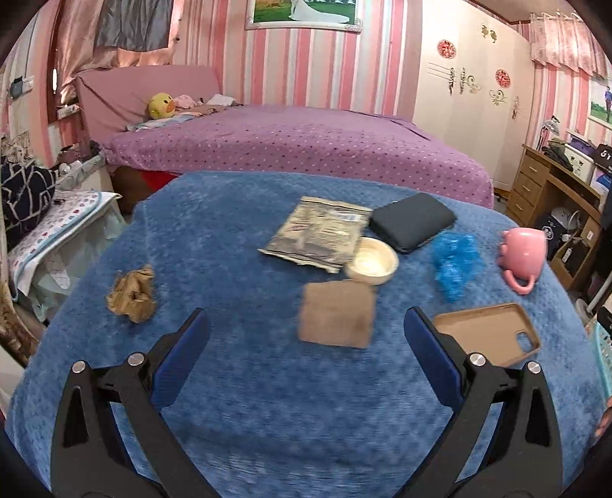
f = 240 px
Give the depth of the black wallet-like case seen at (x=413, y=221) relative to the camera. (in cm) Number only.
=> 30.7
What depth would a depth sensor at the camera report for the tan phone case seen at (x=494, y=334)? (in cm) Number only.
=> 17.8
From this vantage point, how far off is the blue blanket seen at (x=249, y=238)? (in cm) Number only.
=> 27.3
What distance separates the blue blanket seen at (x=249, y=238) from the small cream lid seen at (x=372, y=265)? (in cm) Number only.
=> 14.3
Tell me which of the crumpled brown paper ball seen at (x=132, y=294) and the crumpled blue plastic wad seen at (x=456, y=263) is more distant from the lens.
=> crumpled blue plastic wad
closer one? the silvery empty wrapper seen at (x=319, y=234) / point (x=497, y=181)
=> silvery empty wrapper seen at (x=319, y=234)
